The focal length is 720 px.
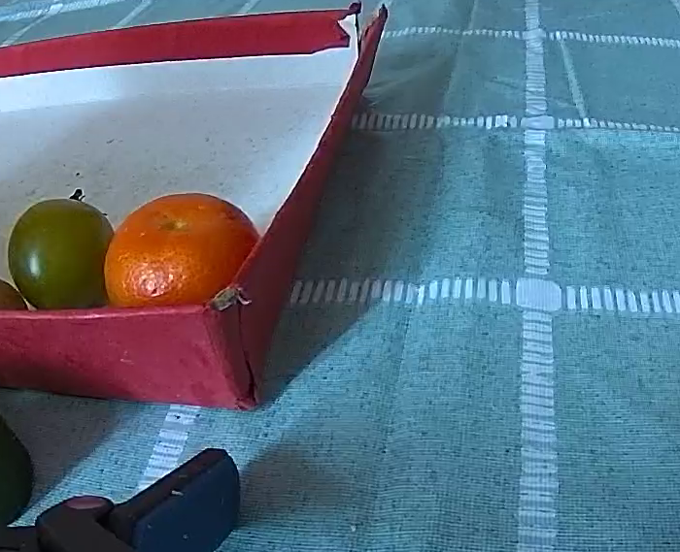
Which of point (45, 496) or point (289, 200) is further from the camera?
point (289, 200)

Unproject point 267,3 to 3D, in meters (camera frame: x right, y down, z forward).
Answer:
(-0.051, -0.174, 0.444)

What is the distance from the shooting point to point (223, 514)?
133 mm

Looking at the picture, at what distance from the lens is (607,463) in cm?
15.2

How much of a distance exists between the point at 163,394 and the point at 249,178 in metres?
0.107

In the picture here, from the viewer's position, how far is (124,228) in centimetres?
19.1

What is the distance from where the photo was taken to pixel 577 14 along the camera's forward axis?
1.240ft

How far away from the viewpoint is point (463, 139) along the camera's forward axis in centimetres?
27.3

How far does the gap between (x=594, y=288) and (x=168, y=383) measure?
11.9 cm

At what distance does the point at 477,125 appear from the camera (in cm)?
28.1

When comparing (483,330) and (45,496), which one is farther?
(483,330)

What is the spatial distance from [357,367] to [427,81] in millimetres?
176

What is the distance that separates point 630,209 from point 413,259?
0.250ft

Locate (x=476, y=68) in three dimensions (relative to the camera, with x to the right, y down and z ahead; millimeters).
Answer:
(61, -97, 325)

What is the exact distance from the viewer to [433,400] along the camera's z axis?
17.4 centimetres

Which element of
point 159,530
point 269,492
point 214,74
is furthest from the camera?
point 214,74

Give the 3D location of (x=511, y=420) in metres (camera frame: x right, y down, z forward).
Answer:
(0.040, 0.034, 0.166)

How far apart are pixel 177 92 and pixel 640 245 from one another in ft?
0.725

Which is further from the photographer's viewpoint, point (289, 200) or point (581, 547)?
point (289, 200)

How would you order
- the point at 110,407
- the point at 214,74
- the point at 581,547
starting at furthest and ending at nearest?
the point at 214,74 → the point at 110,407 → the point at 581,547

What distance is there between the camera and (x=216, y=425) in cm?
17.6

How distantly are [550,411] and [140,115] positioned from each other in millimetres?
232

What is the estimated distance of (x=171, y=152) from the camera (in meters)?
0.288
